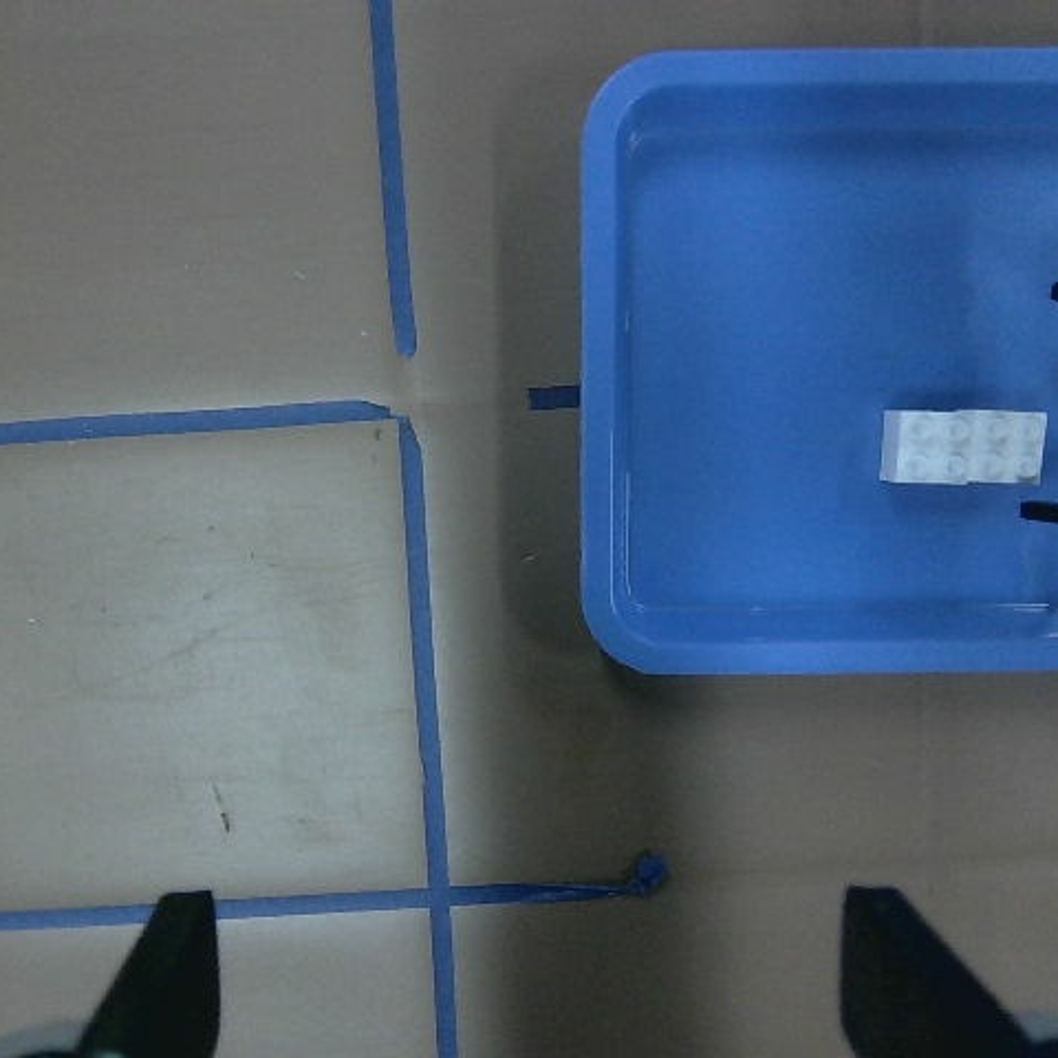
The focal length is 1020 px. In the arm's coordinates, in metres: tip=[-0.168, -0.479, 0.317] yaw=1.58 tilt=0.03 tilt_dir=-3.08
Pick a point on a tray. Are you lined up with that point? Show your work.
Tray: at (829, 236)
Going straight down, the gripper lands at: (488, 600)
Gap right in the image ≈ 0.156 m
Gap up in the image ≈ 0.164 m
Image right, in the arm's axes = (cos(yaw), sin(yaw)) = (cos(1.58), sin(1.58)) = (-0.009, 1.000)
Image up, in the arm's axes = (-sin(yaw), cos(yaw)) = (-1.000, -0.009)
Move = gap right * image right + gap up * image up = 0.156 * (-0.009, 1.000) + 0.164 * (-1.000, -0.009) = (-0.165, 0.155) m
Target = tip + move = (-0.168, -0.479) + (-0.165, 0.155) = (-0.333, -0.324) m
Distance to move = sqrt((-0.165)^2 + 0.155^2) = 0.226 m
Lined up (within 0.02 m)? 0.226 >= 0.02, so no
